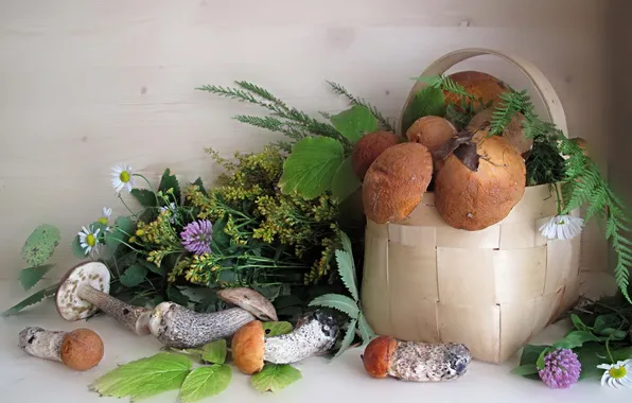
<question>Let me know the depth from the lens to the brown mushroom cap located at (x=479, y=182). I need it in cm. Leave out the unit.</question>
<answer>72</answer>
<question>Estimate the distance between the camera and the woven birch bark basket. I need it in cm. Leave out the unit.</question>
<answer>76</answer>
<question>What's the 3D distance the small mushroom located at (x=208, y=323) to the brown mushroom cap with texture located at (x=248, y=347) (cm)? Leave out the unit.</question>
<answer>7</answer>
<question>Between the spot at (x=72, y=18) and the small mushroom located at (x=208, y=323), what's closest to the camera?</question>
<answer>small mushroom located at (x=208, y=323)</answer>
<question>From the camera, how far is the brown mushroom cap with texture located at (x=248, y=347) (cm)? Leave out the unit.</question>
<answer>76</answer>
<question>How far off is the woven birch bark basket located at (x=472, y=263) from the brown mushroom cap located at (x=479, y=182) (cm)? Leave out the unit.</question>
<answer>8</answer>
